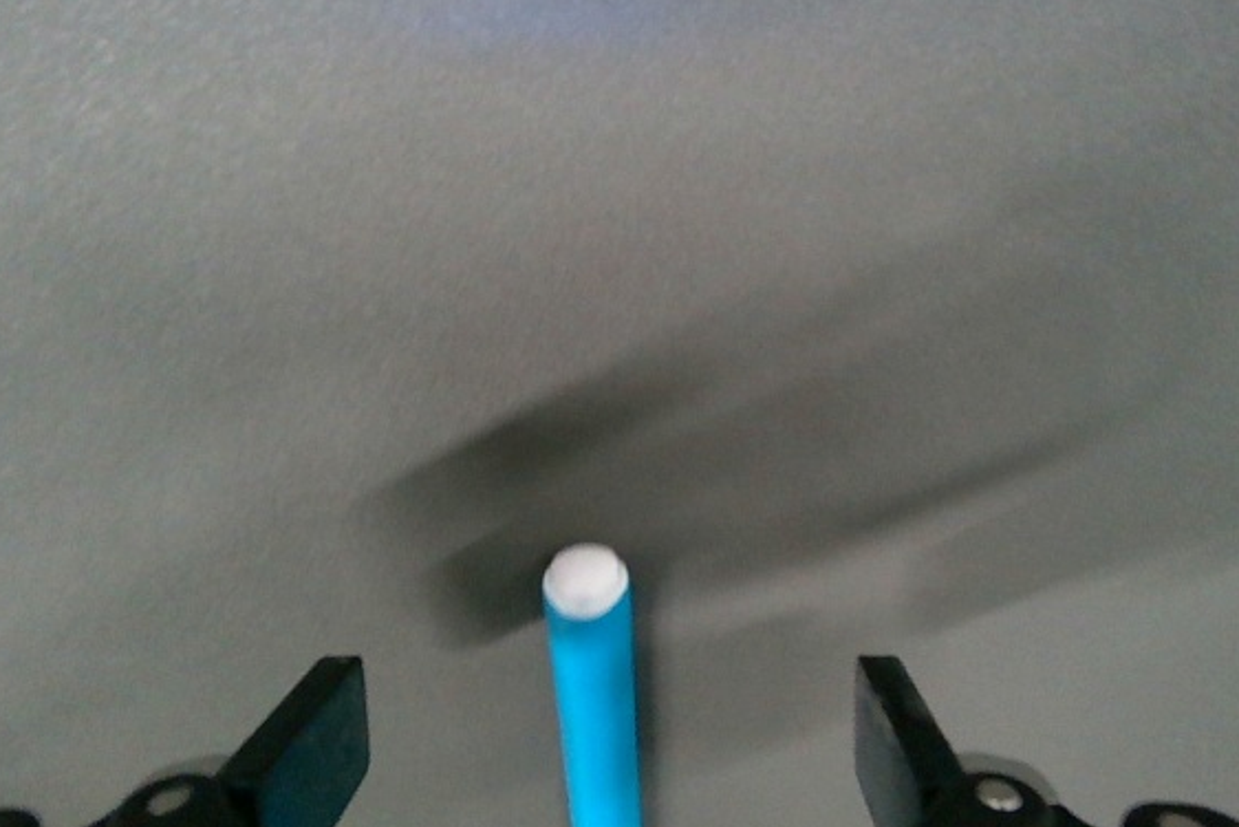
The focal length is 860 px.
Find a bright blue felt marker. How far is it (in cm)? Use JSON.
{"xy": [587, 581], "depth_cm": 14.0}
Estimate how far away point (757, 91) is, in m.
0.114
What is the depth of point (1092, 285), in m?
0.130
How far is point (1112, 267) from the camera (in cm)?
12.8
